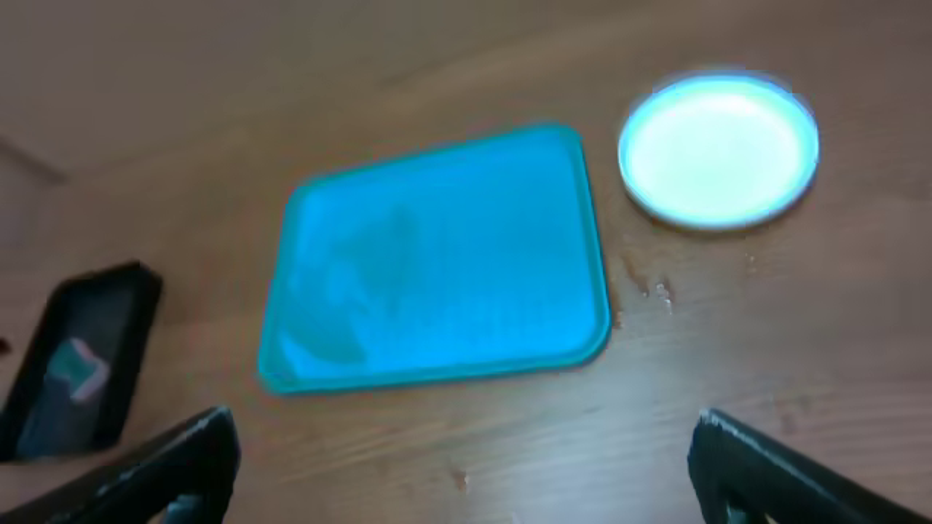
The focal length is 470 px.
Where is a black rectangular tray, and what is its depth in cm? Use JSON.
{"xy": [102, 304], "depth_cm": 73.4}
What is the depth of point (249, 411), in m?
0.561
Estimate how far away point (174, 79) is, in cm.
76.5
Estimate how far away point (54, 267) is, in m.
0.832
